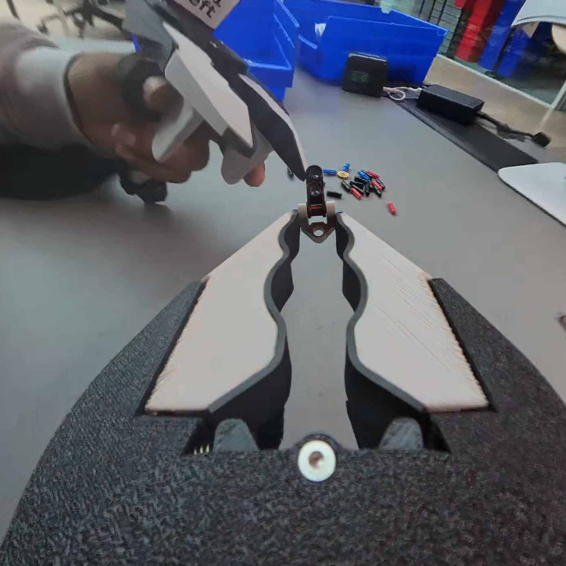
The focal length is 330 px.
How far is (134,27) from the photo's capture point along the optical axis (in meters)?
0.168

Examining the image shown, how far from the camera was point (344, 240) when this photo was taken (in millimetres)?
121

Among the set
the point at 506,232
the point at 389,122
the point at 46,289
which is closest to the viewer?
the point at 46,289

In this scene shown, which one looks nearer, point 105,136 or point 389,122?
point 105,136

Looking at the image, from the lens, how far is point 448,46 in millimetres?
4135

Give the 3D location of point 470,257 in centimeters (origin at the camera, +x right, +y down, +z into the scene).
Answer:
(17.5, -2.5, 28.3)

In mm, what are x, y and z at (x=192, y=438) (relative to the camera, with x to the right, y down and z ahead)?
(-15, 27, 64)

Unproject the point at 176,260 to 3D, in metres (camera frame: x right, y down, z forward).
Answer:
(-0.075, -0.019, 0.254)

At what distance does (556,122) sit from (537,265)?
367.5cm

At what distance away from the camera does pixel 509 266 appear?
27.8cm

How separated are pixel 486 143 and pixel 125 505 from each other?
59.3cm

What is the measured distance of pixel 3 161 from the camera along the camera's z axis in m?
0.286

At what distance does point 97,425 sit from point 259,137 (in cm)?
17.4

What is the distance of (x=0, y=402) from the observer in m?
0.184

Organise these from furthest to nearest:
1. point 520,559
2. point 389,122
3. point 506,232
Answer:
1. point 389,122
2. point 506,232
3. point 520,559

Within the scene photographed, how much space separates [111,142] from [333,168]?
22.1cm

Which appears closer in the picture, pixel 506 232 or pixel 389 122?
pixel 506 232

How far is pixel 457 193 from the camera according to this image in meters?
0.356

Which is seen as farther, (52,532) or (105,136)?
(105,136)

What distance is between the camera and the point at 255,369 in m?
0.073

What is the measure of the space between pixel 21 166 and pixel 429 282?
33.1 centimetres

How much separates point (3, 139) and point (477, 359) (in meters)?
0.356

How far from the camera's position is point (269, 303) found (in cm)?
8.9
